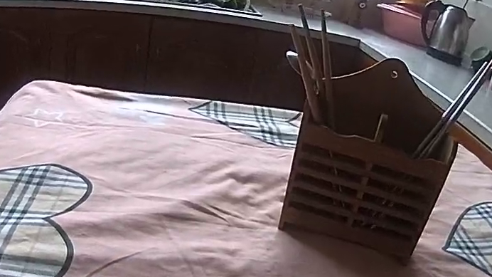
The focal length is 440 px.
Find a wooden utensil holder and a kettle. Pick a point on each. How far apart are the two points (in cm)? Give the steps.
Wooden utensil holder: at (355, 189), depth ≈ 40.4 cm
Kettle: at (446, 44), depth ≈ 147.3 cm
Offset across the image ≈ 84.5 cm
Depth offset = 147.3 - 40.4 = 106.9 cm
Distance = √(offset across the image² + depth offset²) = √(84.5² + 106.9²) = 136.3 cm
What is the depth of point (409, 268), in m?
0.418
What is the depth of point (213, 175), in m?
0.499
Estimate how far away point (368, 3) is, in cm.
172.3
